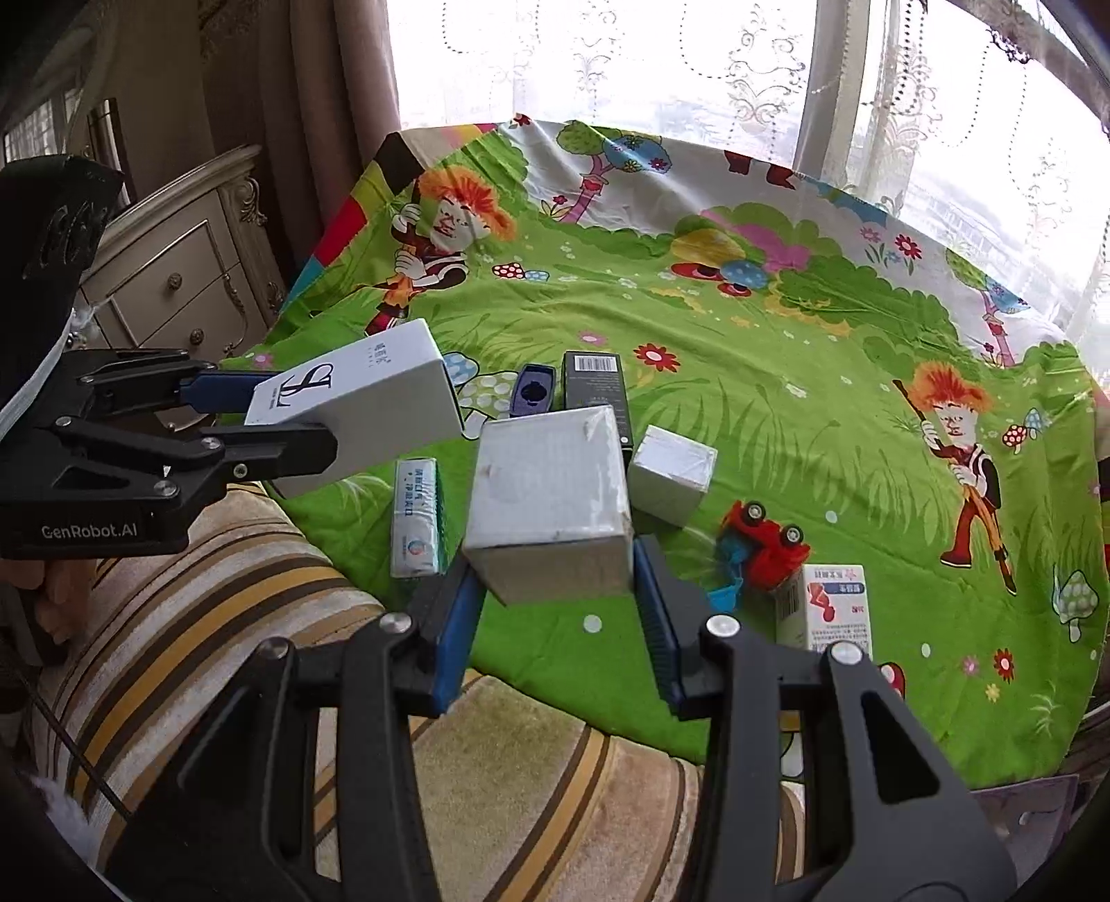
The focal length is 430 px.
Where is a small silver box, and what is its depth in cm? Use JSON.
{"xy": [670, 474], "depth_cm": 22.2}
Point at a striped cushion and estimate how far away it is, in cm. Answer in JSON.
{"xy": [485, 763], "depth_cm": 11.6}
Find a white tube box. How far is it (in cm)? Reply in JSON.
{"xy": [416, 517], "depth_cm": 21.0}
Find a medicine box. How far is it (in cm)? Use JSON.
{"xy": [833, 606], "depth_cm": 16.8}
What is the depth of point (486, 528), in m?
0.10
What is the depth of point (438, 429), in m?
0.15
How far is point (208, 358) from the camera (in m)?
0.54
